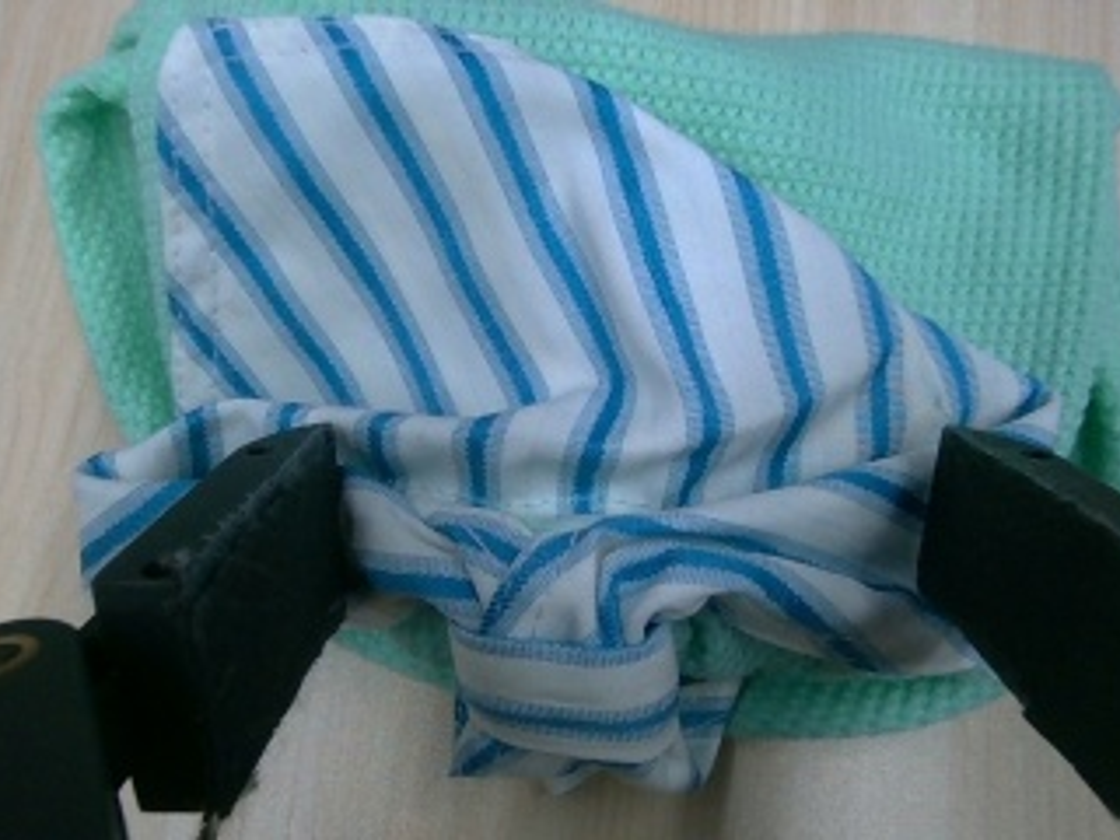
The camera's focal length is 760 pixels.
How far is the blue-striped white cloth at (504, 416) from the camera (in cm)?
9.7
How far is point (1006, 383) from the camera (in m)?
0.095
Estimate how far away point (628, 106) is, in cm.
9.0
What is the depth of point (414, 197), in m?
0.093
